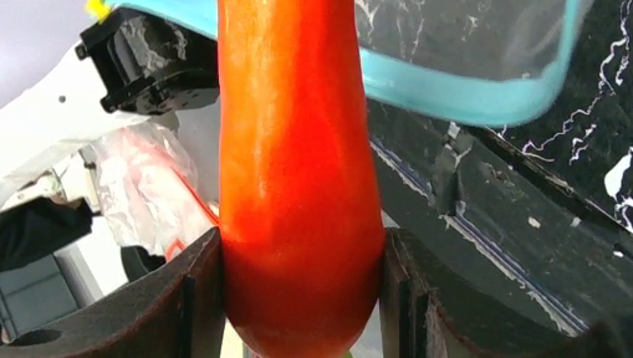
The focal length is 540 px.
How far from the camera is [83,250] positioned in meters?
2.612

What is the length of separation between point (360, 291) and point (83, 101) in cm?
35.2

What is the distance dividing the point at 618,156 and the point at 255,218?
0.688 ft

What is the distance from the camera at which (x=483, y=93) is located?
15.5cm

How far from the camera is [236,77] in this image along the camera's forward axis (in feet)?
0.379

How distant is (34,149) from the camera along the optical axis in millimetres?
425

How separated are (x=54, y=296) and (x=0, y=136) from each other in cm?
228.6

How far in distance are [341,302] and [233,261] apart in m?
0.026

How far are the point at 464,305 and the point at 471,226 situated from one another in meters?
0.284

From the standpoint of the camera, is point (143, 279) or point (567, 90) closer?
point (143, 279)

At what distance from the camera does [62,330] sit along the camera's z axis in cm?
7.7

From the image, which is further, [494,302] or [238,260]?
[238,260]

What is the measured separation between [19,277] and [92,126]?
232.3 centimetres

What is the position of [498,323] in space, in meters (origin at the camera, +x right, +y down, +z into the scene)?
(0.026, 0.021, 0.077)

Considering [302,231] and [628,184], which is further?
[628,184]

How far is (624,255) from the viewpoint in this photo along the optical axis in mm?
273

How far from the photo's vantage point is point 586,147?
266 millimetres

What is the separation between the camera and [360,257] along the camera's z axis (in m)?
0.121

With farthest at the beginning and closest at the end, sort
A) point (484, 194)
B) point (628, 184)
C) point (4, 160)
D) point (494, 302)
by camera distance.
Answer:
1. point (4, 160)
2. point (484, 194)
3. point (628, 184)
4. point (494, 302)

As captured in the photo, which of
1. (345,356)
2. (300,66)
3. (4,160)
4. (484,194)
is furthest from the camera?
(4,160)

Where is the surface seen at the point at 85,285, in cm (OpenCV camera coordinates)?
(-105.7, 48.8, 250.7)

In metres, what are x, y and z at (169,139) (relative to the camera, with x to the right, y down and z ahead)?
(-0.220, -0.059, 0.820)

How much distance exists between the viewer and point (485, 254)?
13.89 inches
